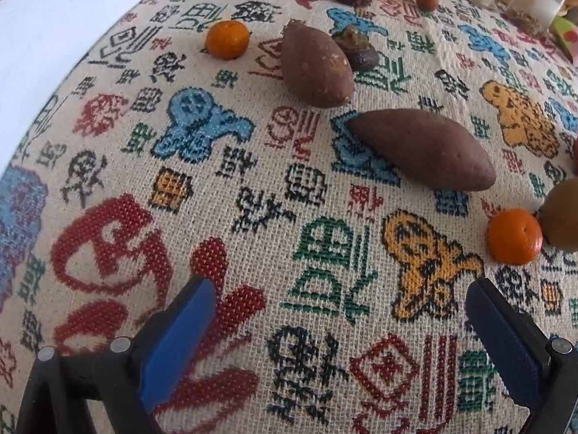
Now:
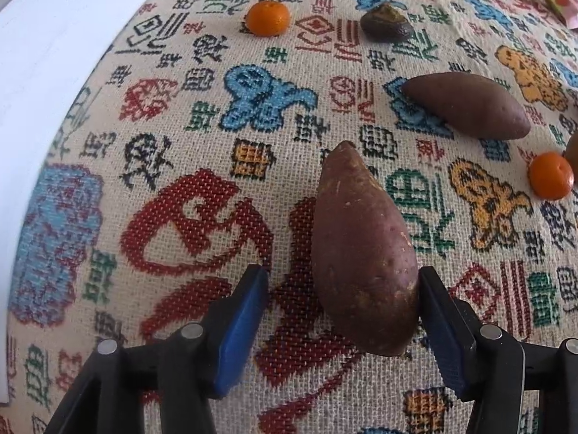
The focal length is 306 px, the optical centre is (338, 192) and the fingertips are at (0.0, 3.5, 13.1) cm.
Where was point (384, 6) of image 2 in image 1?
[347, 30]
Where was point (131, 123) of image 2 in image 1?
[81, 137]
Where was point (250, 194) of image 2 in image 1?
[161, 226]
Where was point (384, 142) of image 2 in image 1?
[312, 185]
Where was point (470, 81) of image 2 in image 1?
[423, 122]
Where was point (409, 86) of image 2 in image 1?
[356, 122]
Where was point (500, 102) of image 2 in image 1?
[455, 148]
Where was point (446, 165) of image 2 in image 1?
[381, 216]
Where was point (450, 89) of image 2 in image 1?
[399, 130]
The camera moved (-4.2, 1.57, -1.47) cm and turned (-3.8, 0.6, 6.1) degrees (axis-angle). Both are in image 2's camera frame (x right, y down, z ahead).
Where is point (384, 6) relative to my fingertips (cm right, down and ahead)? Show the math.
Match in image 1: (347, 30)
Lens distortion: too large to triangulate
Depth by eye: about 20.4 cm
Right of the camera: about 3.6 cm
Down from the camera: about -14.4 cm
From the fingertips = (right, down, depth) - fingertips = (3.6, -14.4, 20.4) - (0.0, 3.5, 13.1) = (3.6, -17.9, 7.3) cm
Between the fingers? no
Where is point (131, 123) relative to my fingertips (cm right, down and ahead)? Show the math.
Match in image 1: (81, 137)
Lens distortion: too large to triangulate
Depth by eye: about 15.1 cm
Right of the camera: about -12.5 cm
Down from the camera: about -4.2 cm
From the fingertips = (right, down, depth) - fingertips = (-12.5, -4.2, 15.1) - (0.0, 3.5, 13.1) = (-12.5, -7.7, 2.0) cm
Between the fingers? no
